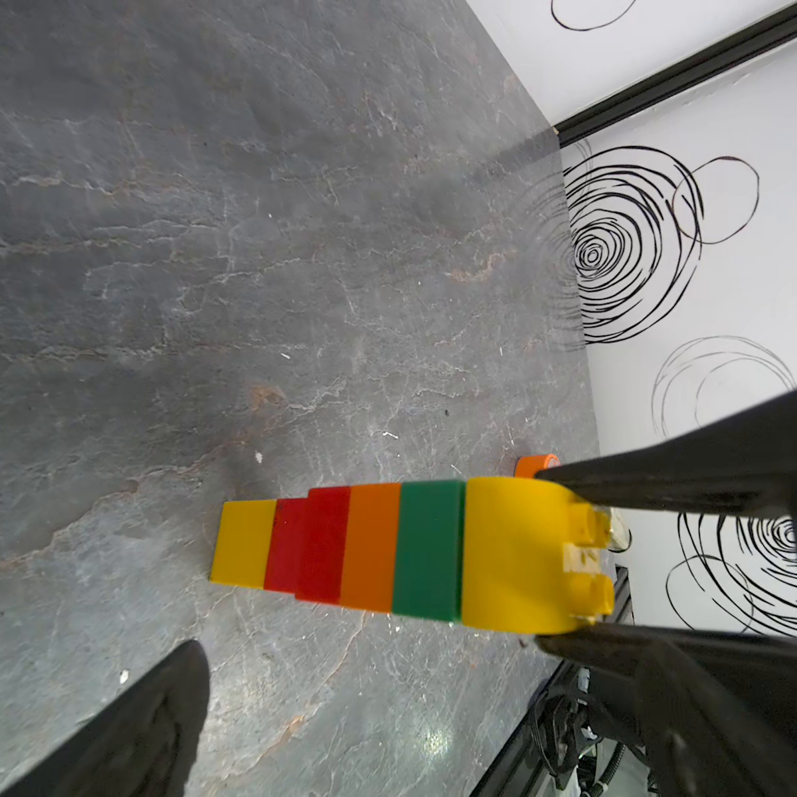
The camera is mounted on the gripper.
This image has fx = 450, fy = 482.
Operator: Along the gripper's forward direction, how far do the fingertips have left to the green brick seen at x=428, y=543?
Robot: The green brick seen at x=428, y=543 is 2.2 centimetres ahead.
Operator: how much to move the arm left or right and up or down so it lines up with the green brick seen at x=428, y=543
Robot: Shift 0.0 centimetres right and 0.9 centimetres up.
